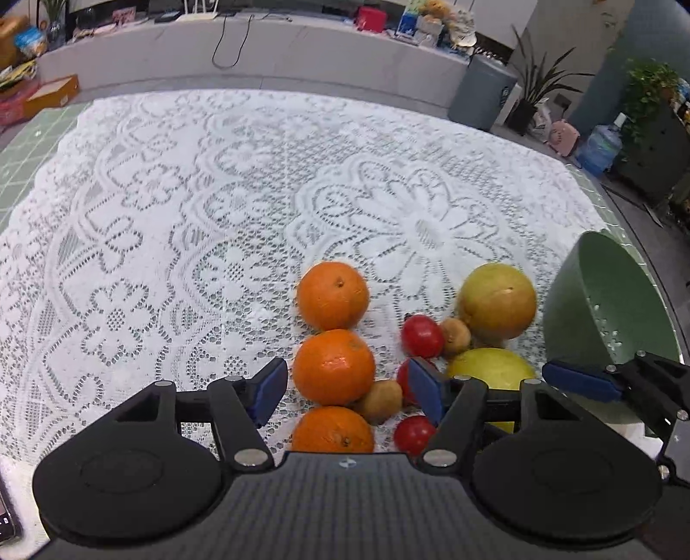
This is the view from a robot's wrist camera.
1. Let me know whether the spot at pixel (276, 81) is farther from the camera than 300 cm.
No
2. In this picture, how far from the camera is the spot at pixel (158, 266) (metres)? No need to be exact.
0.22 m
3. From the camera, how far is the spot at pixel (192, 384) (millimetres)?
179 mm
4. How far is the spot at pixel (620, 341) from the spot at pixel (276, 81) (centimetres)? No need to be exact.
161 cm
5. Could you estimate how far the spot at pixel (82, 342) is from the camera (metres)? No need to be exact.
0.17 m
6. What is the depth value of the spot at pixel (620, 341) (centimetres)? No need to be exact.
28 cm
